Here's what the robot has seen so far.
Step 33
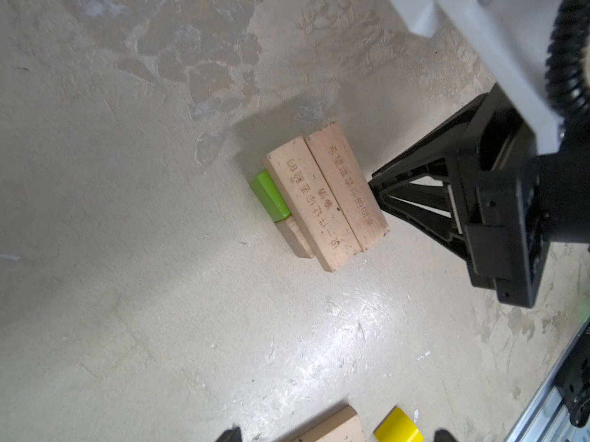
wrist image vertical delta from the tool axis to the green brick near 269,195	Up: 36 mm
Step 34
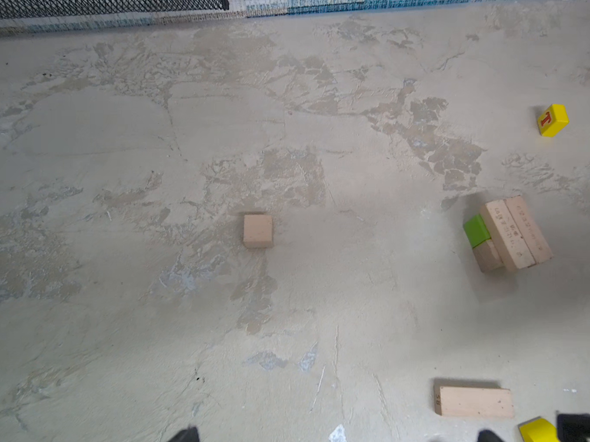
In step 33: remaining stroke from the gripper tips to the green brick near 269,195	112 mm
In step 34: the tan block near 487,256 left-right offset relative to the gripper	Right: 176 mm
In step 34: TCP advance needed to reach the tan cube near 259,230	227 mm
